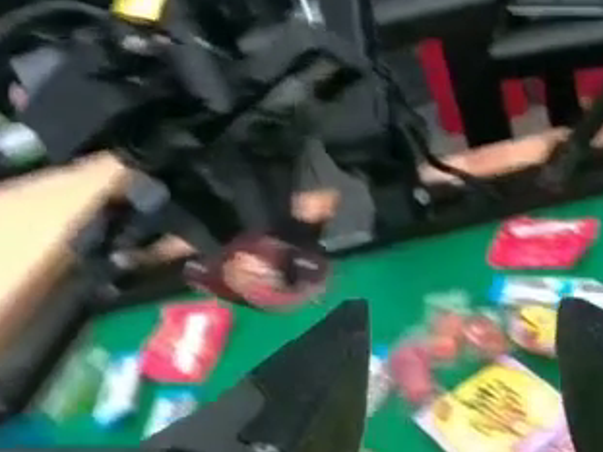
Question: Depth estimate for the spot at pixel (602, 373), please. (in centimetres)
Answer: 8.5 centimetres

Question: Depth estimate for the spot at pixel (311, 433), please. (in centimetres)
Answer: 7.0 centimetres

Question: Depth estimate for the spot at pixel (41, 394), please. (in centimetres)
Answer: 62.2 centimetres

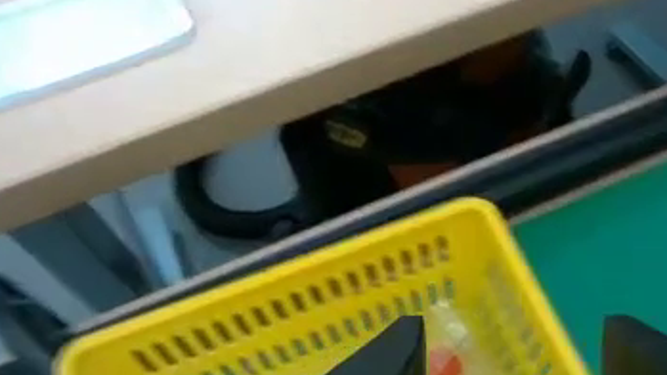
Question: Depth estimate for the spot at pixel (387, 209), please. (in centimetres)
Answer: 27.9 centimetres

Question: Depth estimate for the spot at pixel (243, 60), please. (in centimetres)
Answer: 34.5 centimetres

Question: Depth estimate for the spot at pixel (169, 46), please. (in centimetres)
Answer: 36.0 centimetres

